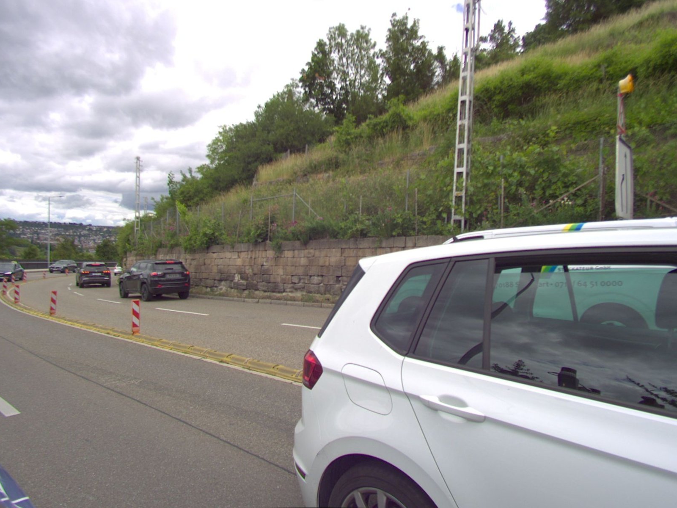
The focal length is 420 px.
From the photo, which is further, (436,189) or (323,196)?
(323,196)

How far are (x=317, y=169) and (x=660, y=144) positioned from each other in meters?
14.1

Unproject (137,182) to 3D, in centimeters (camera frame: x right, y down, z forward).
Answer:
(-1525, -527, 3142)

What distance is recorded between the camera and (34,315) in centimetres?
1190

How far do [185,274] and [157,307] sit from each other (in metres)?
1.63

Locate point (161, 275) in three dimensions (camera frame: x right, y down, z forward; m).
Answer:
(-6.64, 0.77, 15.60)

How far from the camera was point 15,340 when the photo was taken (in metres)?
7.86

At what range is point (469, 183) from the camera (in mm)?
11106

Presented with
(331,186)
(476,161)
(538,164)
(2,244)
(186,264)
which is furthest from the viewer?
(2,244)

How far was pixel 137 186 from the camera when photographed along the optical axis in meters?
31.3

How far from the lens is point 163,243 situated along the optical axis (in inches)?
877

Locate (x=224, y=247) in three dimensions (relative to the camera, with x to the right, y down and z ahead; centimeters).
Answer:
(-471, -28, 1728)

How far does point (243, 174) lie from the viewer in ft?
102

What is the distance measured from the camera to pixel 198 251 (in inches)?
731

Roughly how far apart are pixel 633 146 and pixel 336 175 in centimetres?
1191

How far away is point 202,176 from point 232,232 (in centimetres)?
1570

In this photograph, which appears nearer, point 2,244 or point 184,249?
point 184,249

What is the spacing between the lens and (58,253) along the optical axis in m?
68.0

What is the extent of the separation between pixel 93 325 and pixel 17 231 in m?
64.8

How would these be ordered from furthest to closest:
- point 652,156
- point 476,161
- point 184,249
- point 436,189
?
point 184,249 → point 436,189 → point 476,161 → point 652,156

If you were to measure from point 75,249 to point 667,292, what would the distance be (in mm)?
85018

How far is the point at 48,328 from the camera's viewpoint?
30.8ft

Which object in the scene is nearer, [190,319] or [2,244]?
[190,319]
